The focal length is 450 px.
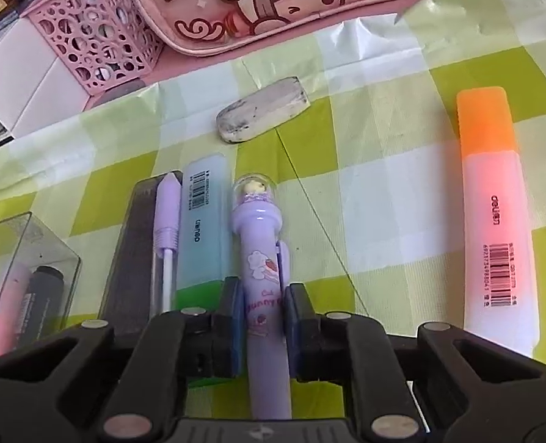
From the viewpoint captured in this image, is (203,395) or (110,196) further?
(110,196)

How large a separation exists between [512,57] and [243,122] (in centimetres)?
14.6

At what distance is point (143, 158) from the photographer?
10.62 inches

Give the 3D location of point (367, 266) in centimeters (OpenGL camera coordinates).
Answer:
(3.6, -1.7, -16.9)

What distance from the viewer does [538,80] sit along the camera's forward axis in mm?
184

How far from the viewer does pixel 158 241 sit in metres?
0.20

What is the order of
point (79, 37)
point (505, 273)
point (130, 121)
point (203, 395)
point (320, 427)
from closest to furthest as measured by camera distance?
point (320, 427)
point (505, 273)
point (203, 395)
point (130, 121)
point (79, 37)

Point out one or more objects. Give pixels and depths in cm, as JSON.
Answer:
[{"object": "green highlighter", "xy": [203, 232], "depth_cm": 19.2}, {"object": "orange highlighter", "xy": [495, 214], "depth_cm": 14.2}, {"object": "purple cartoon-topped pen", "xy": [257, 226], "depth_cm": 17.6}, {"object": "lilac gel pen", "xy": [165, 232], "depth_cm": 20.0}, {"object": "eraser", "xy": [263, 116], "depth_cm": 23.3}, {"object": "dark flat case", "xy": [135, 251], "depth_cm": 21.8}]

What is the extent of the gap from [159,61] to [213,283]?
0.24 meters

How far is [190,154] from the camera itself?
0.25m

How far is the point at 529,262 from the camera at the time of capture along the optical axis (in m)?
0.13

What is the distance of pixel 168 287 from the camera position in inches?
7.21

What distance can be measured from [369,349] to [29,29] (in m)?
0.34

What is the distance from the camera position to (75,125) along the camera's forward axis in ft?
0.91

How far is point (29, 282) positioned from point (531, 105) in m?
0.25

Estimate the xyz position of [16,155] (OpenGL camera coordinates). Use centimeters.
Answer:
(-17.8, 4.3, -27.7)

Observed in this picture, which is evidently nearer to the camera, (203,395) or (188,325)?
(188,325)

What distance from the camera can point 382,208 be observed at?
182 millimetres
